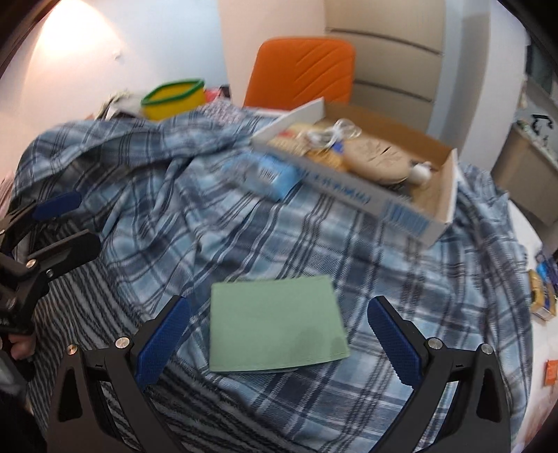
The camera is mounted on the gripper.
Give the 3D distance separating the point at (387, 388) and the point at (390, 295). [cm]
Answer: ~7.6 cm
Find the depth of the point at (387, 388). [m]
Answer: ~0.107 m
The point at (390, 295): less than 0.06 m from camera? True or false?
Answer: false
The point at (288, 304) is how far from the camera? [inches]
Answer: ~6.0 in
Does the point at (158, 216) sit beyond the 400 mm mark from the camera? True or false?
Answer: false
